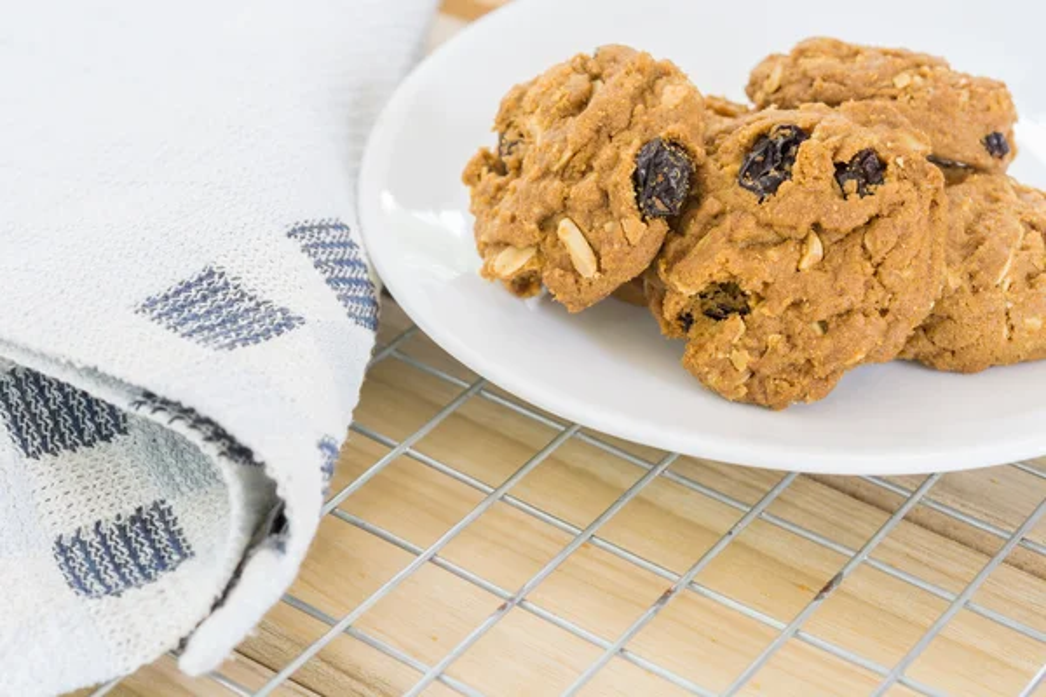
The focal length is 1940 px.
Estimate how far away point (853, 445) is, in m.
0.354
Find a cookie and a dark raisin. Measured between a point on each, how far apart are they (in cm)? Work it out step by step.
Cookie: pixel (802, 253), depth ~ 35.3 cm
Dark raisin: pixel (663, 178), depth ~ 35.5 cm
Difference in the image plane ~ 2.9 cm
Depth difference = 35.5 - 35.3 = 0.2 cm
Total distance = sqrt(difference in the image plane**2 + depth difference**2) = sqrt(2.9**2 + 0.2**2) = 2.9 cm
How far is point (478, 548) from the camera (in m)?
0.363
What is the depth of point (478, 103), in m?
0.452
